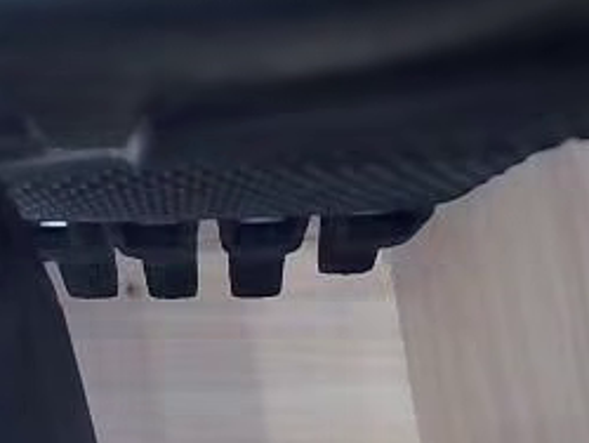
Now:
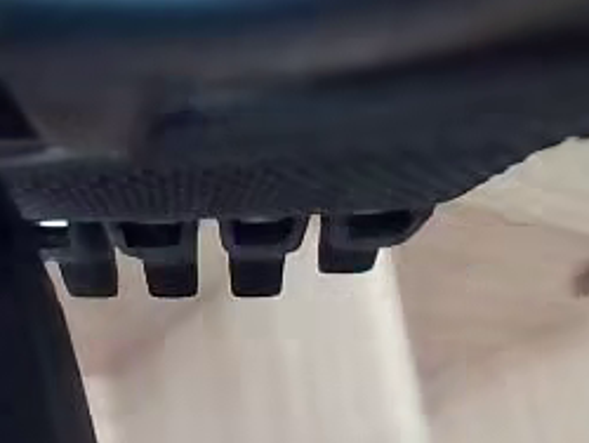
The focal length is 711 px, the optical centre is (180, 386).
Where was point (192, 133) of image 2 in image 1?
on the gripper
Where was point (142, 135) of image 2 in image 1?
on the gripper
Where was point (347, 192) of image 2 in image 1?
on the gripper
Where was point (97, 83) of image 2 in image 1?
on the gripper
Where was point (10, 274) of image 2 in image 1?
on the gripper
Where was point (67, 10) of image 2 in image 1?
on the gripper
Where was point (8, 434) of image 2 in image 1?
on the gripper
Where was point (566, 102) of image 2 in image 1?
on the gripper
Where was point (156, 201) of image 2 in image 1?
on the gripper
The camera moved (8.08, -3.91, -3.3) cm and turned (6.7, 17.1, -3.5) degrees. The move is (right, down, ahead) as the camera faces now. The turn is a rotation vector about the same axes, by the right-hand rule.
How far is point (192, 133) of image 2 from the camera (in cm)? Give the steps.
In image 1: it moves with the camera, so can't triangulate
Depth ≈ 5.7 cm
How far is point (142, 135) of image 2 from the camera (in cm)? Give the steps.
In image 1: it moves with the camera, so can't triangulate
Depth ≈ 5.7 cm
